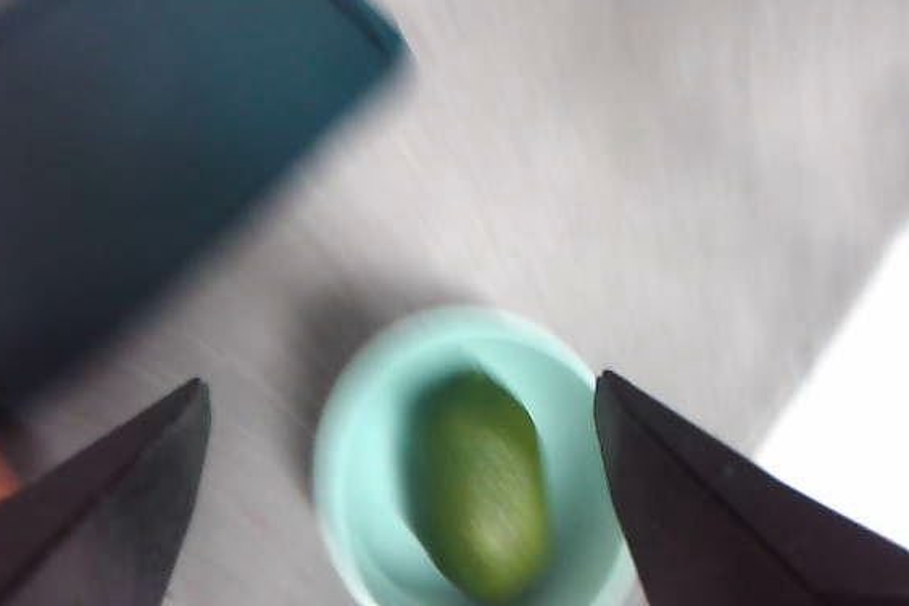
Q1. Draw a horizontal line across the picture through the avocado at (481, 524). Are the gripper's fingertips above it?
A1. yes

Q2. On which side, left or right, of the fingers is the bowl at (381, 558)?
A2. left

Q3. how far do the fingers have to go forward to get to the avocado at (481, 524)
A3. 11.3 centimetres

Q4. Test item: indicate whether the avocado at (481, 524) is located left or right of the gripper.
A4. right

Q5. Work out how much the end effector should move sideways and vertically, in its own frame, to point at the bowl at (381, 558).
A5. 1.1 centimetres to the left, then 16.3 centimetres down

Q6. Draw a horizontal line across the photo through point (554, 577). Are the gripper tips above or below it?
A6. above

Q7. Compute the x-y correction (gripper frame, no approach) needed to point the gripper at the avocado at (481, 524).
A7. 2.7 centimetres to the right, then 13.3 centimetres down

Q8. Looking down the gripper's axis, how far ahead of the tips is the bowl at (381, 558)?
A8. 12.8 centimetres

